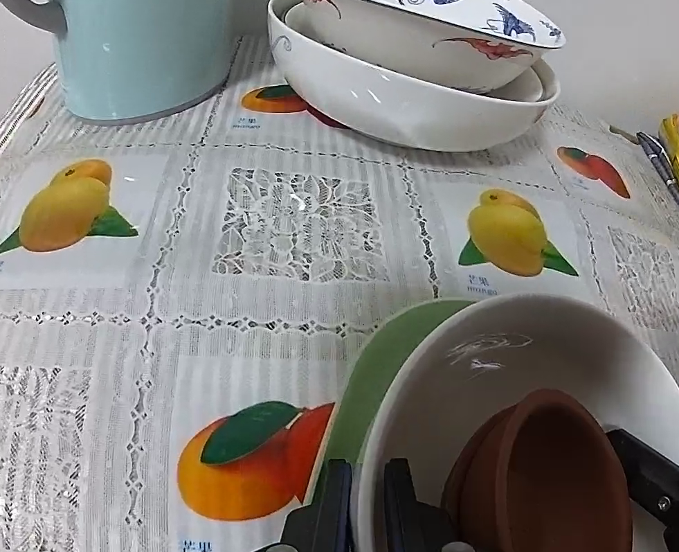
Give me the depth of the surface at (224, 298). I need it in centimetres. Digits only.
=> 17.7
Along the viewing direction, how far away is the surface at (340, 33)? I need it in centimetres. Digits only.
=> 21.1
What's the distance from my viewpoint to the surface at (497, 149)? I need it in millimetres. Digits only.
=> 289
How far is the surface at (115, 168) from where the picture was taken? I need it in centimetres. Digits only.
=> 21.4
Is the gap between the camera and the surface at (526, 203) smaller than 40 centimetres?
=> Yes
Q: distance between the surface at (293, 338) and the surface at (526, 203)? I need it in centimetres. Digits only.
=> 17.2
